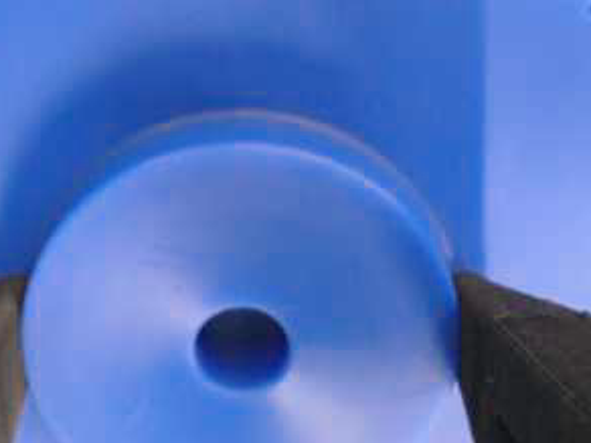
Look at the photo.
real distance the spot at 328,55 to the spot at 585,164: 37 millimeters
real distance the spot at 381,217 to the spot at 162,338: 31 millimeters
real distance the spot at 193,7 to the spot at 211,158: 23 millimeters
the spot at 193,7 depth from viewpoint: 161 millimeters
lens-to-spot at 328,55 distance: 163 millimeters
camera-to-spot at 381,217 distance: 153 millimeters
